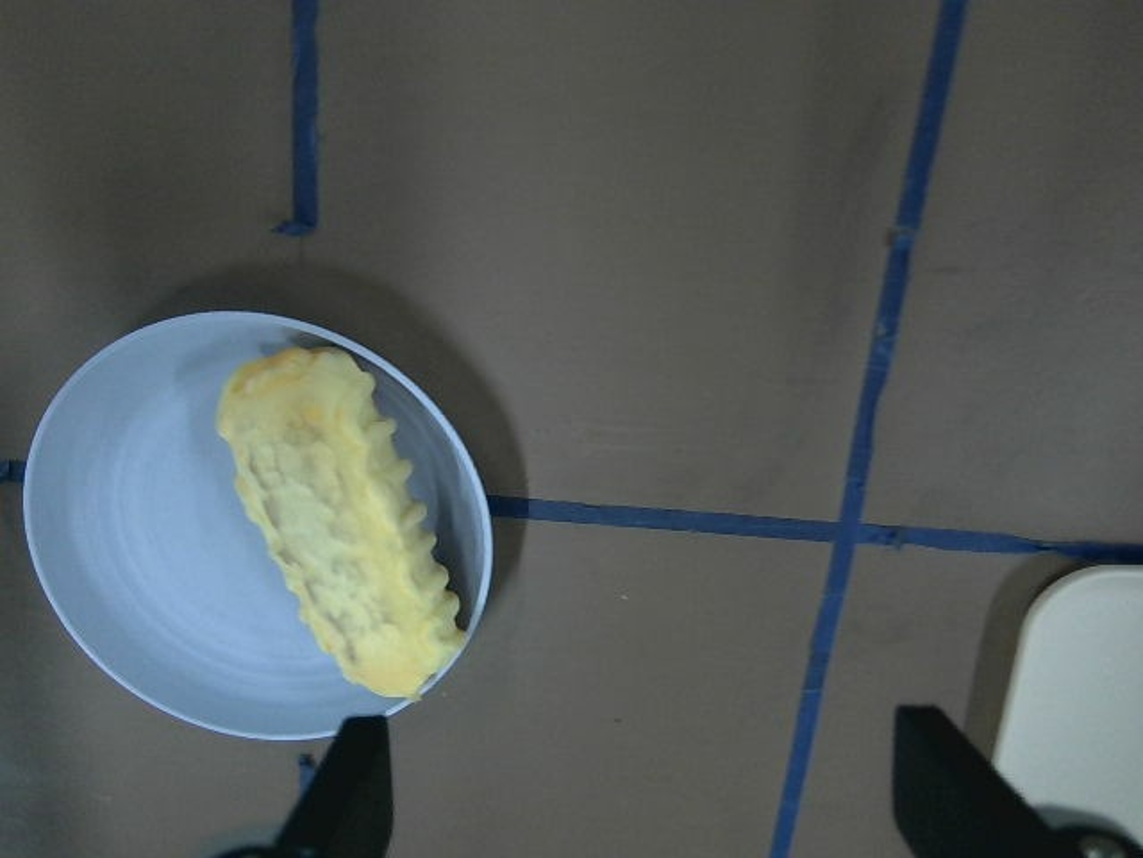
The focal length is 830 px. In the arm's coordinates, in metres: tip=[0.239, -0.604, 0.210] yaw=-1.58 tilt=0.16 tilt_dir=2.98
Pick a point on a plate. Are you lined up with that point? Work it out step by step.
Plate: pixel (161, 580)
Going straight down, the gripper lands at: (614, 442)
Gap right in the image ≈ -0.212 m
Gap up in the image ≈ -0.064 m
Image right, in the arm's axes = (cos(yaw), sin(yaw)) = (cos(-1.58), sin(-1.58)) = (-0.009, -1.000)
Image up, in the arm's axes = (-sin(yaw), cos(yaw)) = (1.000, -0.009)
Move = gap right * image right + gap up * image up = -0.212 * (-0.009, -1.000) + (-0.064) * (1.000, -0.009) = (-0.062, 0.213) m
Target = tip + move = (0.239, -0.604) + (-0.062, 0.213) = (0.177, -0.391) m
Distance to move = sqrt((-0.062)^2 + 0.213^2) = 0.222 m
Lined up (within 0.02 m)? 0.222 >= 0.02, so no
